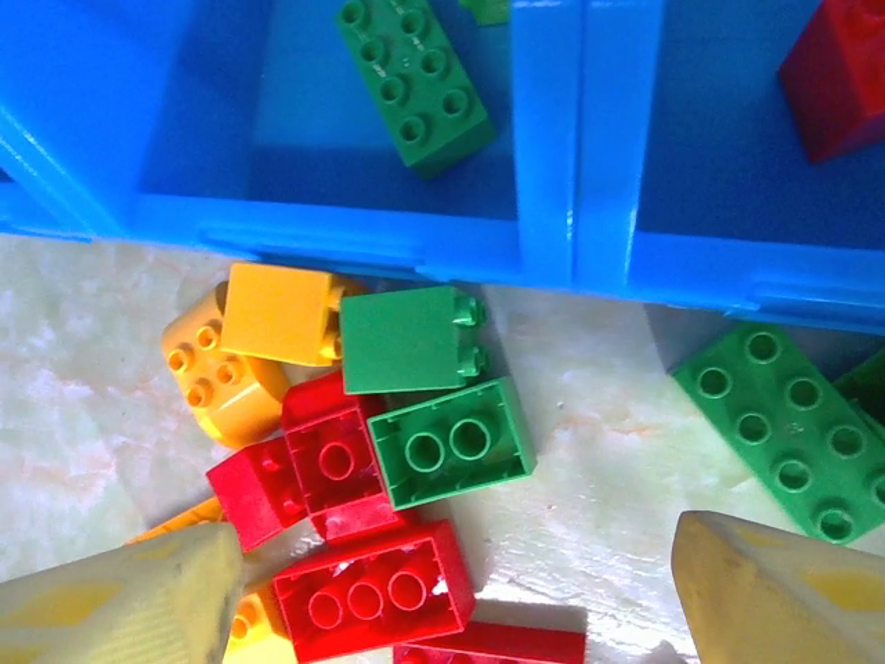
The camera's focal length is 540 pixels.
Q1. With the gripper opened to 9 cm, will the small yellow lego at <281, 317> fit between the fingers?
[A] No [B] Yes
A1. B

Q2. Identify whichever of the green brick at <799, 436> and the small yellow lego at <281, 317> lies farther from the camera.
[A] the green brick [B] the small yellow lego
A2. B

Q3. Compute the depth of the green lego at <434, 114> in camera coordinates.
[A] 17.7 cm [B] 9.6 cm
A3. A

